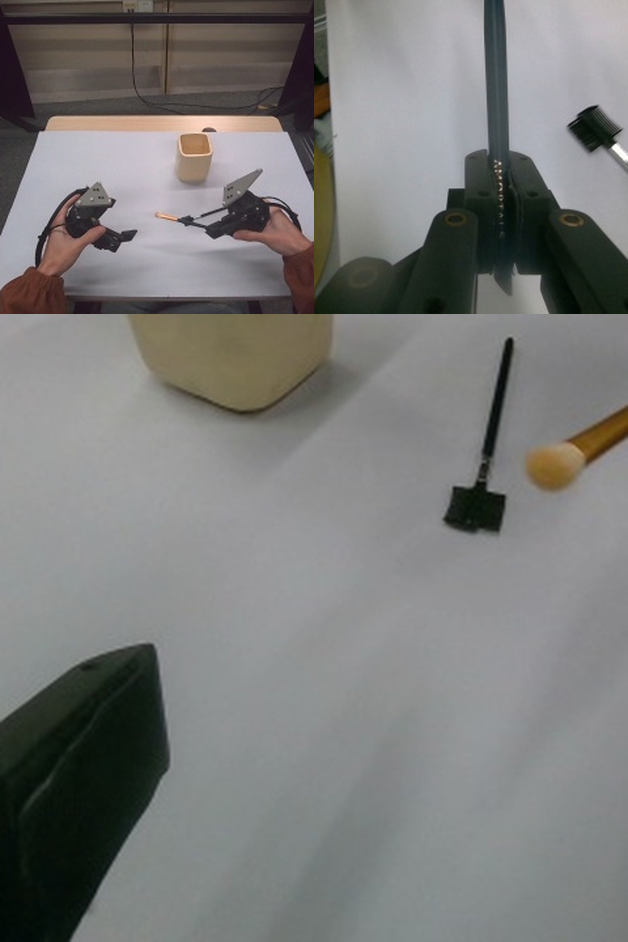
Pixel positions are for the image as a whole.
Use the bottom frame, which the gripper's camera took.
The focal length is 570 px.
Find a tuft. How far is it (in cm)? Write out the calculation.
Pixel: (555, 464)
Edges: (527, 466), (582, 466)
Size in the image = 582 − 527 = 55 px
True size ≈ 1.3 cm
Depth = focal length × true size / size in the image = 570 × 1.3 / 55 = 13.5 cm
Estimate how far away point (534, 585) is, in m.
0.237
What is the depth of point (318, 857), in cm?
17.1
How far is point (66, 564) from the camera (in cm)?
22.8
